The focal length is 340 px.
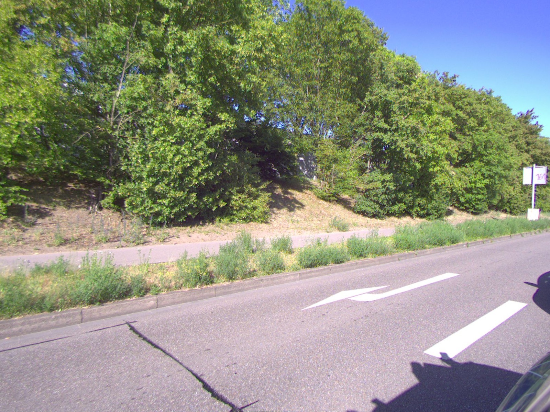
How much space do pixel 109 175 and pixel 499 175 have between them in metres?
27.5

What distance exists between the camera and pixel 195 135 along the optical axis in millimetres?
10338

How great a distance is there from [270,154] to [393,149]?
638cm

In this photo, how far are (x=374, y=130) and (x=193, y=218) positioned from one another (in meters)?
11.5

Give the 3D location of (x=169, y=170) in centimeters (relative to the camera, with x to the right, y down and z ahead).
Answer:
(-311, -102, 997)

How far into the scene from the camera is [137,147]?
31.8 ft

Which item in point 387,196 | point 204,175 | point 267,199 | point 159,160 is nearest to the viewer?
point 159,160

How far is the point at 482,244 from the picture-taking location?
13.8m

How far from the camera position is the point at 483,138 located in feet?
85.6

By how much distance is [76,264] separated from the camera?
6.10 metres

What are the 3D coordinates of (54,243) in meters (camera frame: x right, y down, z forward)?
(-5.16, 0.84, 7.83)

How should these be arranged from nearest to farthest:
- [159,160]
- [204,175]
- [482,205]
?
[159,160] → [204,175] → [482,205]

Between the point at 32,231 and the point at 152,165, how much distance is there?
10.8 ft

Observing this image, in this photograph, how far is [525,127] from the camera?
37.7m

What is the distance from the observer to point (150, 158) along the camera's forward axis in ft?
31.3

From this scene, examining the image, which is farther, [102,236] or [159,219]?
[159,219]

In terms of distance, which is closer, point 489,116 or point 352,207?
point 352,207

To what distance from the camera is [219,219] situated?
12008 millimetres

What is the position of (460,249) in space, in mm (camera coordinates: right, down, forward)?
(6397, 1446, 11995)

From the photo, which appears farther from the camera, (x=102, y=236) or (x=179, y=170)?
(x=179, y=170)

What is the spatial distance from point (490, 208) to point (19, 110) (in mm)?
37279

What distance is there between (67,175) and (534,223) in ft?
76.8

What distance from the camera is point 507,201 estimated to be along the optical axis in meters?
34.8
